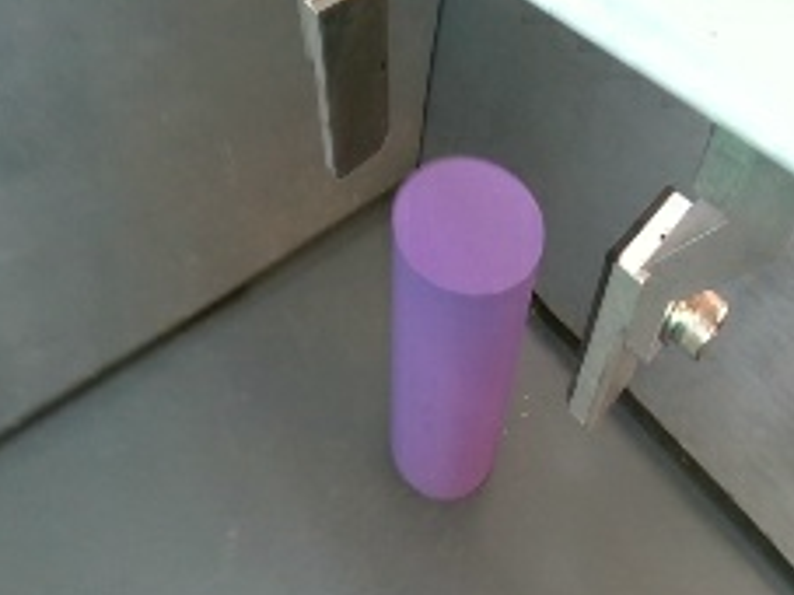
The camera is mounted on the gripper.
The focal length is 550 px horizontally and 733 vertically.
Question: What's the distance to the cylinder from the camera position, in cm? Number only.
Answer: 17.7

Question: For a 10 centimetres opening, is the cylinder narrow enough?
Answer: yes

